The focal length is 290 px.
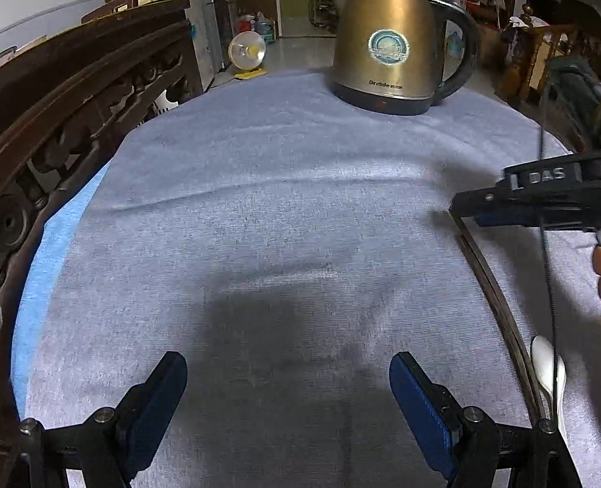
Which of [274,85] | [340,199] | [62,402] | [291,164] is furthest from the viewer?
[274,85]

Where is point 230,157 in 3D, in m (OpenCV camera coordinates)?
(-0.074, -0.095, 0.299)

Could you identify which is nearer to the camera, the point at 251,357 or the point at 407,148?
the point at 251,357

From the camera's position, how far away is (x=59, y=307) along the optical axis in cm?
18.1

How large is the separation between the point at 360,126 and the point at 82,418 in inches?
15.92

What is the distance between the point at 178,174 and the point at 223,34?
9.384ft

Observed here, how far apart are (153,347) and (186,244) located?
88 mm

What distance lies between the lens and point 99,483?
0.122ft

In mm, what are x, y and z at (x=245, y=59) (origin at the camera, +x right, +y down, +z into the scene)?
(-419, -1532, 2022)

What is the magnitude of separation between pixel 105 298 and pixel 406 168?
0.996 ft

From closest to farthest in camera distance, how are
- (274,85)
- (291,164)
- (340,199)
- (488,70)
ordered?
(340,199), (291,164), (274,85), (488,70)

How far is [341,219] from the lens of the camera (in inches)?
9.27

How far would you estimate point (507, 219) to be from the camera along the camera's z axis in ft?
0.523

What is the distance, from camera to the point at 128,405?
0.223 feet

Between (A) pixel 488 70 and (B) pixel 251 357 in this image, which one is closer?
(B) pixel 251 357

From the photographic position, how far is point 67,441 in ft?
0.161

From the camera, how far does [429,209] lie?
9.60 inches

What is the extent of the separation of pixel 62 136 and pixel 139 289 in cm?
24.2

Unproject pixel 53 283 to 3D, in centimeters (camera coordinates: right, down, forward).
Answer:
(-22.5, 2.9, 19.4)

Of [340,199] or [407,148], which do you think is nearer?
[340,199]

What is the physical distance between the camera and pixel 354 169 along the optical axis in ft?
0.916

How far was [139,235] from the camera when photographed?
0.230 meters

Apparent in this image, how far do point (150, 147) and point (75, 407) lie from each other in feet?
1.028
